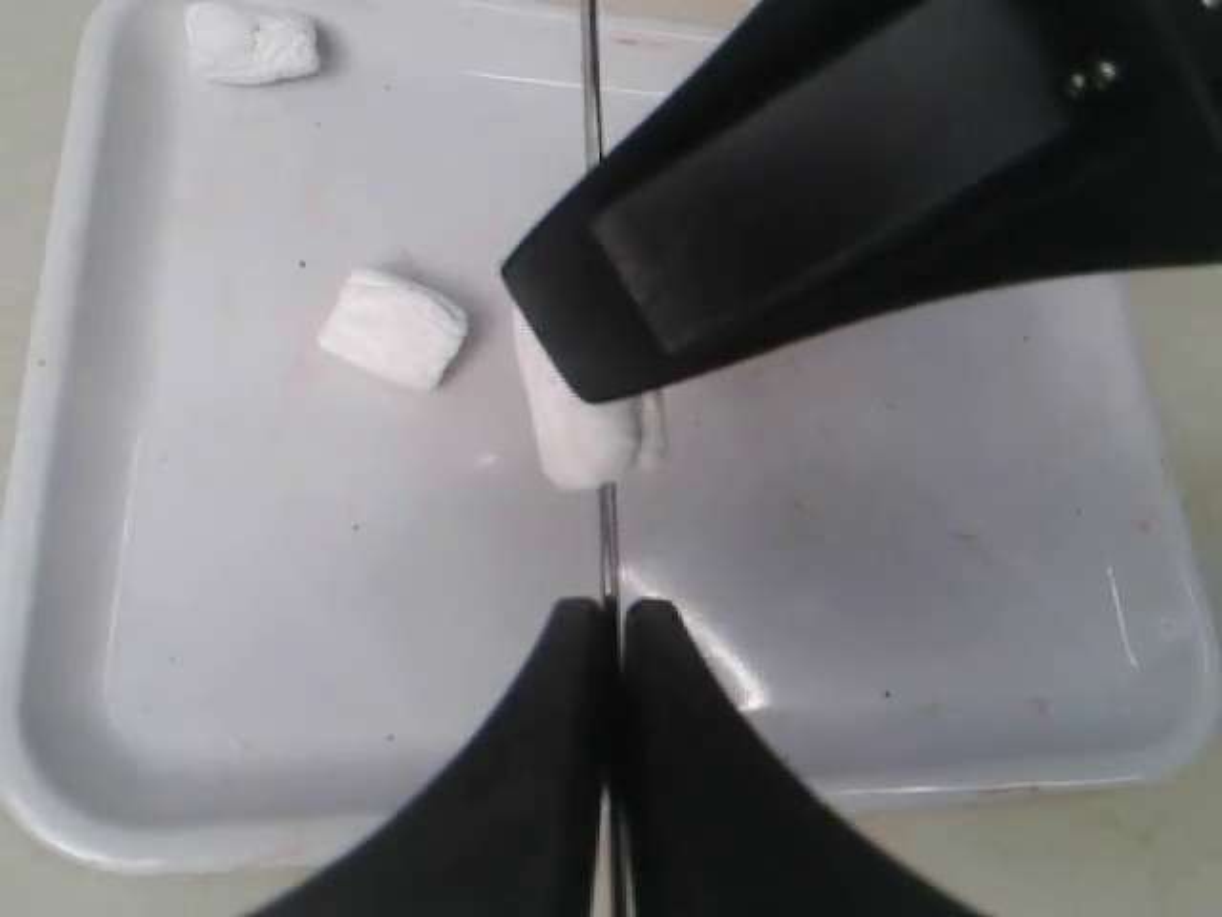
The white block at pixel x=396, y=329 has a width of 1.1 inches.
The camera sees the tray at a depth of 7.1 inches.
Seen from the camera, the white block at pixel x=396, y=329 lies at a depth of 7.9 inches.
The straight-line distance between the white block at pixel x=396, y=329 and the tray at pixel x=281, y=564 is 2.1 inches.
